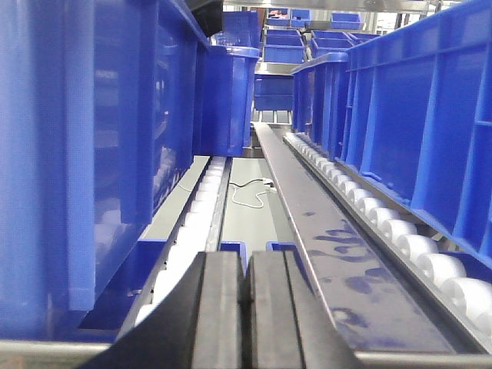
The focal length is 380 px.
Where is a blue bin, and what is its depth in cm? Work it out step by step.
Location: (221, 134)
Edge pixels: (218, 154), (230, 46)
Span in the image = sqrt((230 - 218)**2 + (154 - 46)**2) = 109 px
Actual span ~ 17.2 cm
Distance from the camera = focal length * actual span / span in the image = 380 * 17.2 / 109 = 60.0 cm
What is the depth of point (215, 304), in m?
0.083
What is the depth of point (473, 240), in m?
0.255
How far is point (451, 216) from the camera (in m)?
0.284
